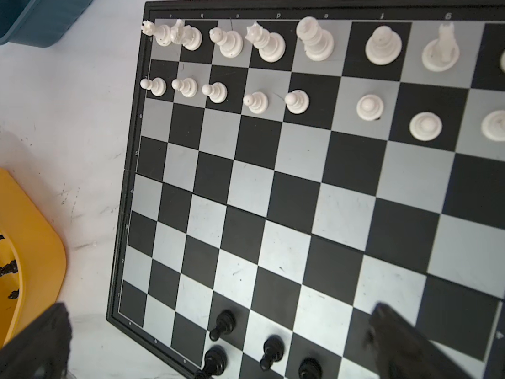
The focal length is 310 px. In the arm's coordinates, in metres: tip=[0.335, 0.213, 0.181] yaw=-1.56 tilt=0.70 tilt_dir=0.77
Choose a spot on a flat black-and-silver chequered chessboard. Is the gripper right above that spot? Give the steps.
Flat black-and-silver chequered chessboard: pixel (336, 195)
Spot straight below the gripper: (317, 224)
Error right in the image ≈ 0.012 m
Error up in the image ≈ 0.020 m
Image right, in the arm's axes = (cos(yaw), sin(yaw)) = (cos(-1.56), sin(-1.56)) = (0.011, -1.000)
Image up, in the arm's axes = (-sin(yaw), cos(yaw)) = (1.000, 0.011)
Move = error right × image right + error up × image up = 0.012 × (0.011, -1.000) + 0.020 × (1.000, 0.011) = (0.020, -0.012) m
New position = tip + move = (0.335, 0.213) + (0.020, -0.012) = (0.355, 0.201) m
Length of the move = √(0.020² + (-0.012)²) = 0.023 m
Lined up (within 0.02 m)? 0.023 ≥ 0.02, so no
